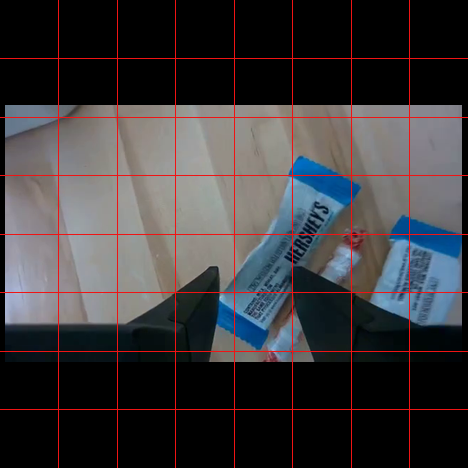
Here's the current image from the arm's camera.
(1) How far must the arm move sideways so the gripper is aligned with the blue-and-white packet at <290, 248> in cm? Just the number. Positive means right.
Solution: +1.5
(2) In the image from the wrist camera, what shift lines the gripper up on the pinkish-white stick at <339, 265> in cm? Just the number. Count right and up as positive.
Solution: [+4.0, +0.4]
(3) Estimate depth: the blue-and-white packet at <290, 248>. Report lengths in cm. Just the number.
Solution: 10.8
